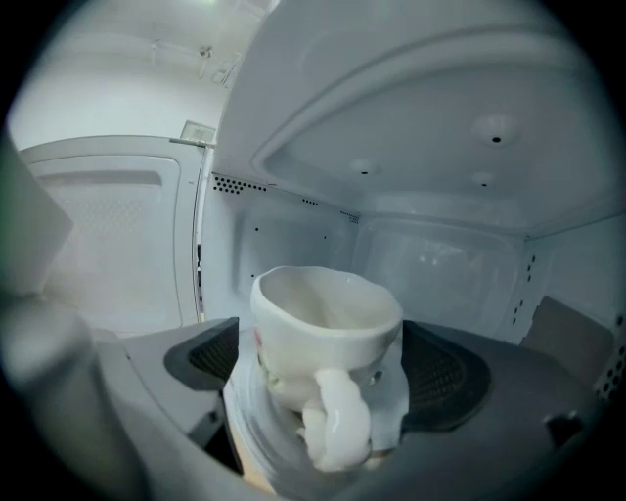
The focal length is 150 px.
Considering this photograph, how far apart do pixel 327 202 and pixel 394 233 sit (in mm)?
130

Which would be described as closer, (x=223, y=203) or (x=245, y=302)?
(x=223, y=203)

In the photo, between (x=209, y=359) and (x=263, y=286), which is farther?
(x=263, y=286)

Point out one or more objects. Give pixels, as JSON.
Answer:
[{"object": "cup", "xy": [329, 332]}]

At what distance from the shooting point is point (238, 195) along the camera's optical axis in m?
0.148

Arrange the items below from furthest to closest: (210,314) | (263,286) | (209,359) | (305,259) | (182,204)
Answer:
1. (305,259)
2. (210,314)
3. (182,204)
4. (263,286)
5. (209,359)

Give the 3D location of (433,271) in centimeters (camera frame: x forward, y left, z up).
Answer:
(19.0, -18.2, -3.2)

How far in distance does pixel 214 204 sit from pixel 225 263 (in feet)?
0.220

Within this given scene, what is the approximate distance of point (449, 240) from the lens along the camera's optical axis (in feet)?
0.557

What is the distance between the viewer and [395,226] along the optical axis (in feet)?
0.778

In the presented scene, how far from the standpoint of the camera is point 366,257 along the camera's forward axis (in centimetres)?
27.9

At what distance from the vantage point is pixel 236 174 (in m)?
0.129

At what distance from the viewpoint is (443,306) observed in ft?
0.568

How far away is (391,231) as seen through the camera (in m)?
0.243

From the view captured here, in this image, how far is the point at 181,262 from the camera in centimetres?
13.0

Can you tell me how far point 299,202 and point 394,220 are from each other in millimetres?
165

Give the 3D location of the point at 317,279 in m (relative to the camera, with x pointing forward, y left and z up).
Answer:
(0.104, -0.002, -0.021)

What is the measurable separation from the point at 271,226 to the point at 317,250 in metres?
0.099
